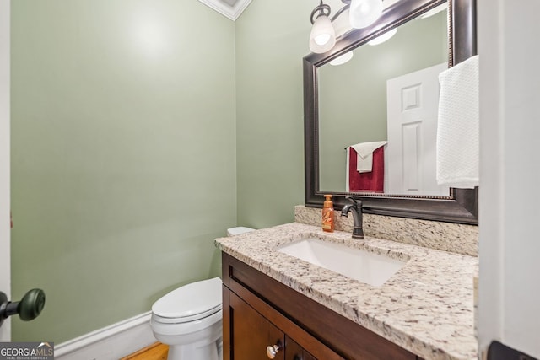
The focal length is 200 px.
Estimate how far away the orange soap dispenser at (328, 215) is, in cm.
99.5
